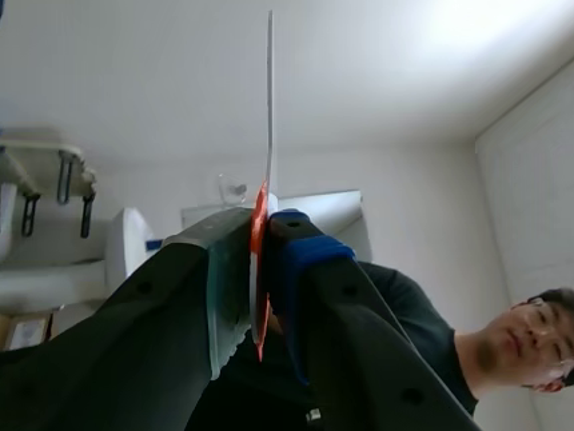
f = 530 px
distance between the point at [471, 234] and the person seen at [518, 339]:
1.7 metres.
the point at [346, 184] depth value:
2.6 metres.
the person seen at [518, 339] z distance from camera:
1.0 metres.
